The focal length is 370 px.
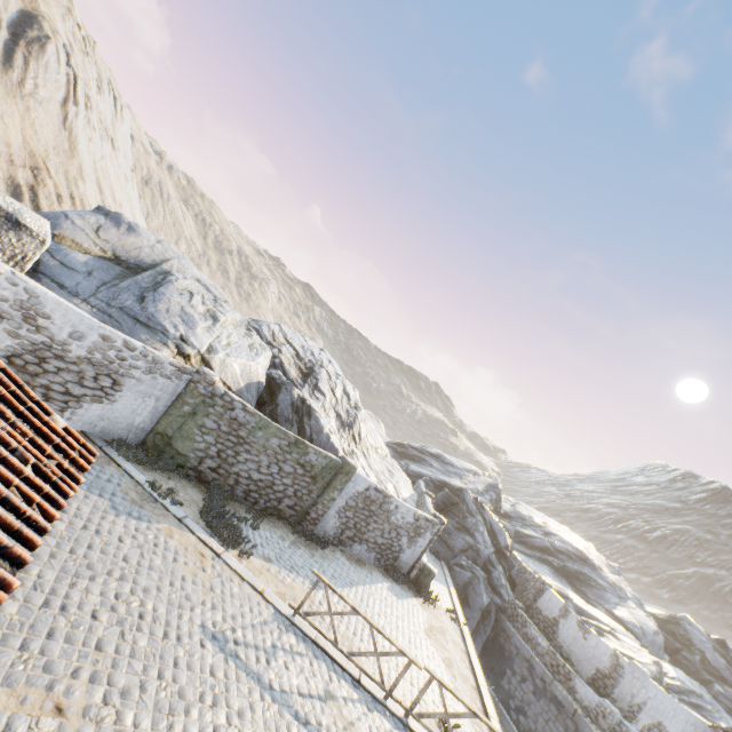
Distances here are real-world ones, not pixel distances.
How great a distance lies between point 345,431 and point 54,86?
1325 inches

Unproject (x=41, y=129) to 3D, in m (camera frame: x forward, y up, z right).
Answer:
(25.72, 16.60, -22.79)

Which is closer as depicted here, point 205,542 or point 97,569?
point 97,569

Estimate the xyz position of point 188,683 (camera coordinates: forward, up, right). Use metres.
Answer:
(6.12, -5.31, -2.97)

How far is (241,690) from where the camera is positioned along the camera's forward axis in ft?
21.8

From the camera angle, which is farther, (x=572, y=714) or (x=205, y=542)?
(x=572, y=714)

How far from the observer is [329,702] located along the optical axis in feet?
25.3

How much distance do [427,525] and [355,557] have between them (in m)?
3.59

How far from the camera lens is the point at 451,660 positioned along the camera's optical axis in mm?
12867

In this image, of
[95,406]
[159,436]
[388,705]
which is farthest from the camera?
[159,436]

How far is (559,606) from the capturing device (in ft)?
69.1

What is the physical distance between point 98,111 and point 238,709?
166 ft

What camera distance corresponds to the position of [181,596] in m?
7.61

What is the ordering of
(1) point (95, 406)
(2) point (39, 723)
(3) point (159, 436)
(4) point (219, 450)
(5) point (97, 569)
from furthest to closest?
(4) point (219, 450) → (3) point (159, 436) → (1) point (95, 406) → (5) point (97, 569) → (2) point (39, 723)

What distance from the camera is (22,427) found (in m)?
3.58

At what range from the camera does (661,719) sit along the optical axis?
16.9m

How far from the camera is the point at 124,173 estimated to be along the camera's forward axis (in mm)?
44125

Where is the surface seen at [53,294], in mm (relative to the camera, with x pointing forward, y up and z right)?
(9133, 1784, -7806)

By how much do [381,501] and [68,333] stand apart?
39.9 feet

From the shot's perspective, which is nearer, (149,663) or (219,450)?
(149,663)

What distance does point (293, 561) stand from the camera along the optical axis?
11789mm

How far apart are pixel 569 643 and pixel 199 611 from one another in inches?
831

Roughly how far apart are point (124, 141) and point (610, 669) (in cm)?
8426
